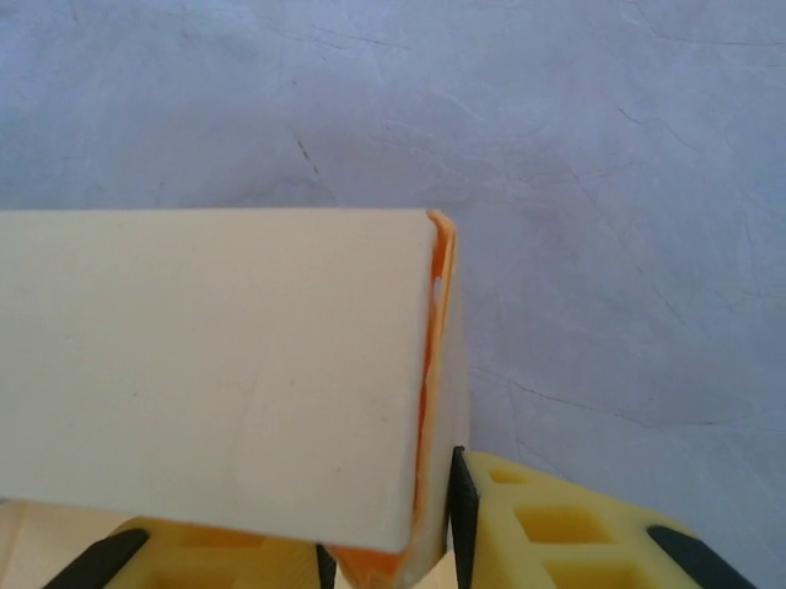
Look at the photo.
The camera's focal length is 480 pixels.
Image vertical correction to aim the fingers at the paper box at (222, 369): up
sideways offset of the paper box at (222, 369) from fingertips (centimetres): 2.3 left
